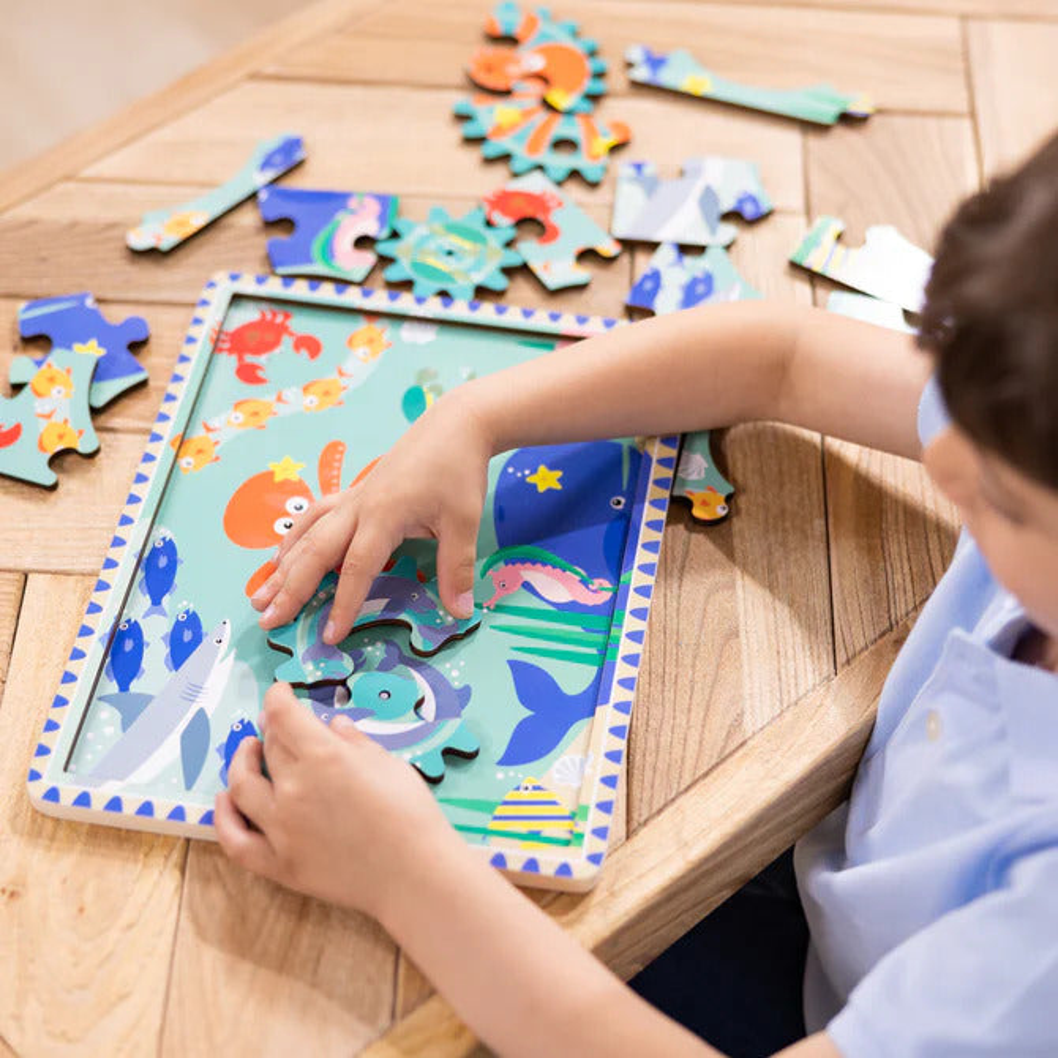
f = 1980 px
camera depth of the loose puzzle piece on table @ x=736, y=92:
1108 mm
camera depth of the gear-shaped puzzle piece @ x=375, y=611:
891 mm
the point at x=1055, y=363 distance to camera:
694 mm
depth to the teal gear piece @ x=450, y=253:
1022 mm
closer: the point at x=979, y=848 or the point at x=330, y=269:
the point at x=979, y=848
range to the point at x=902, y=701:
884 mm
